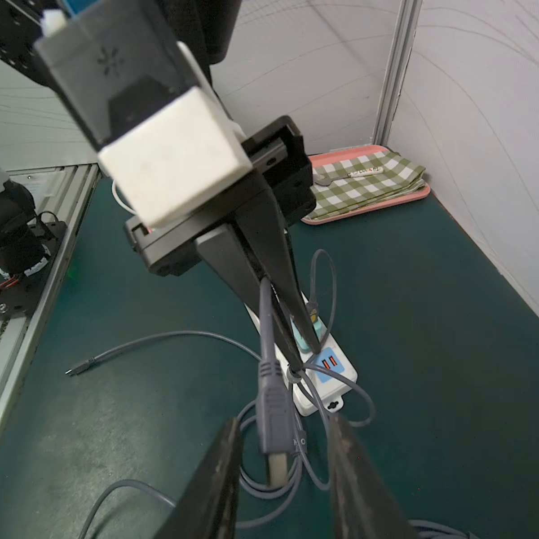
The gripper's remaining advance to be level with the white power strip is 20.1 cm.
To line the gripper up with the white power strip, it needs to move 5.8 cm to the right.
